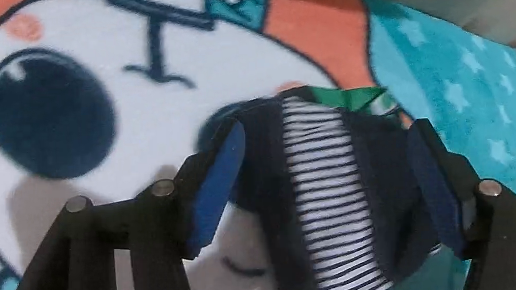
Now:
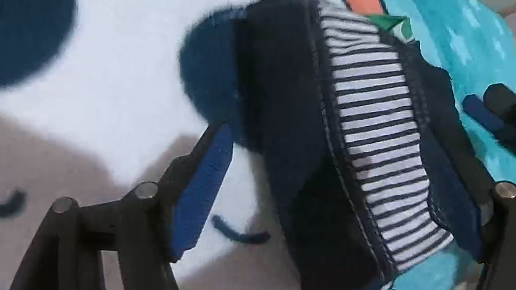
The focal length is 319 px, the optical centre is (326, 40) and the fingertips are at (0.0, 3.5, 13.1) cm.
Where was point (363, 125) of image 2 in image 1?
[313, 198]
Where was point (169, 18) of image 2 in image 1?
[186, 119]
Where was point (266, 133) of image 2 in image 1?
[260, 201]
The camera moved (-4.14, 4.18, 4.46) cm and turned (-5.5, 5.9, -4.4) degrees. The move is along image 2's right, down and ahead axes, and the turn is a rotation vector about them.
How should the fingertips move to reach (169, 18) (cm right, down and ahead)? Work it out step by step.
Match in image 1: (186, 119)
Lens distortion: too large to triangulate
Depth by eye ~ 16.6 cm
Right of the camera ~ -9.0 cm
Down from the camera ~ -1.3 cm
From the fingertips = (right, down, depth) - fingertips = (-9.0, -1.3, 16.6) - (0.0, 3.5, 13.1) = (-9.0, -4.8, 3.5) cm
Would closing now pinch that exact spot? no
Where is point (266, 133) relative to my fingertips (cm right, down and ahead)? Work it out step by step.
Match in image 1: (260, 201)
Lens distortion: too large to triangulate
Depth by eye ~ 16.1 cm
Right of the camera ~ -3.2 cm
Down from the camera ~ 4.9 cm
From the fingertips = (right, down, depth) - fingertips = (-3.2, 4.9, 16.1) - (0.0, 3.5, 13.1) = (-3.2, 1.4, 3.0) cm
Would closing now pinch that exact spot? no
